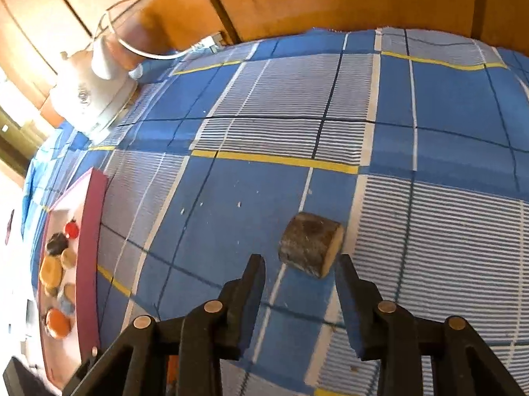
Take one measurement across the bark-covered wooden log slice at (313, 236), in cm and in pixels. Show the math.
Actual span ≈ 3.2 cm
Edge pixels: (299, 269), (322, 217)
Span in pixels = sqrt((322 - 299)^2 + (269 - 217)^2) = 57 px
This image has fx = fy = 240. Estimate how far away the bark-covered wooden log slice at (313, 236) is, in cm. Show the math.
Depth = focal length * actual span / span in pixels = 240 * 3.2 / 57 = 13.5 cm
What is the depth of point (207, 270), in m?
0.166
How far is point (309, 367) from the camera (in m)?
0.119
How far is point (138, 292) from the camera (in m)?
0.168
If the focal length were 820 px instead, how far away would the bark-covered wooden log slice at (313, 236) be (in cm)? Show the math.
Depth = focal length * actual span / span in pixels = 820 * 3.2 / 57 = 46.0 cm
